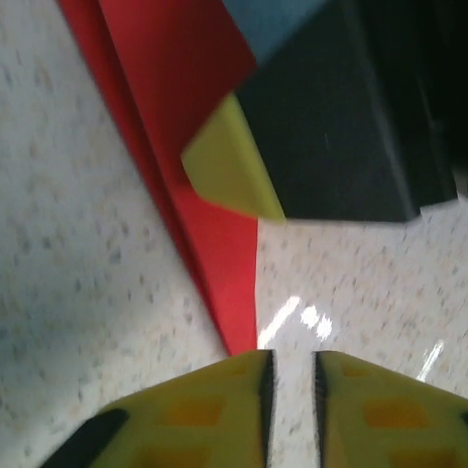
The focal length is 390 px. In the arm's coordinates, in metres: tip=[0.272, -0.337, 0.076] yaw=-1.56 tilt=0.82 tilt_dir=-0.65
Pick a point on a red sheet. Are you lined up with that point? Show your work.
Red sheet: pixel (163, 48)
Where the gripper would land if it went straight down: (199, 336)
Offset right in the picture: about -0.020 m
Offset up in the picture: about 0.107 m
Picture right, in the arm's axes = (cos(yaw), sin(yaw)) = (cos(-1.56), sin(-1.56)) = (0.011, -1.000)
Picture up, in the arm's axes = (-sin(yaw), cos(yaw)) = (1.000, 0.011)
Move = offset right * picture right + offset up * picture up = -0.020 * (0.011, -1.000) + 0.107 * (1.000, 0.011) = (0.107, 0.021) m
Goal = tip + move = (0.272, -0.337) + (0.107, 0.021) = (0.379, -0.316) m
Distance to move = sqrt(0.107^2 + 0.021^2) = 0.109 m
Lined up (within 0.02 m)? 0.109 >= 0.02, so no
